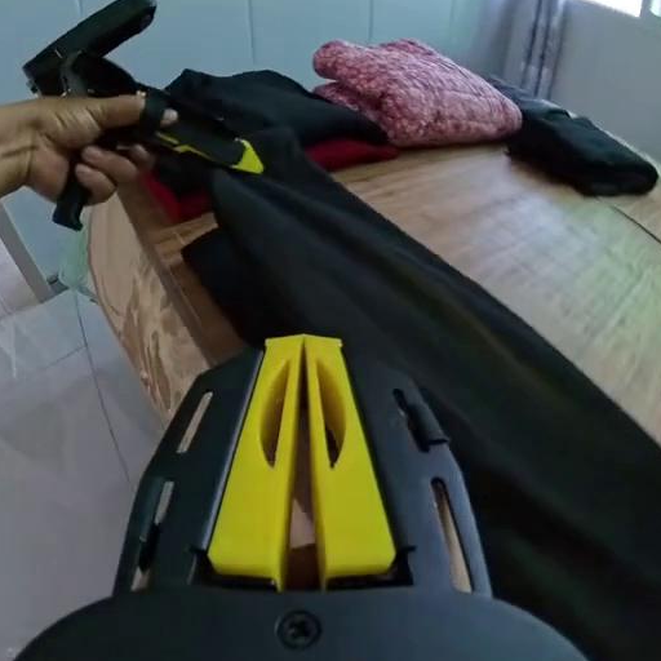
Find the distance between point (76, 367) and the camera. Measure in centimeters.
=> 124.1
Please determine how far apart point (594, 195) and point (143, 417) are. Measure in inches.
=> 59.6
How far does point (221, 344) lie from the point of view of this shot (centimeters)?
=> 38.2
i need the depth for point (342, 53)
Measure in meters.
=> 0.733
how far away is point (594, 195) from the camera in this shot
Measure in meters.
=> 0.750
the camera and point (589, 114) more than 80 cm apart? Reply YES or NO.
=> YES
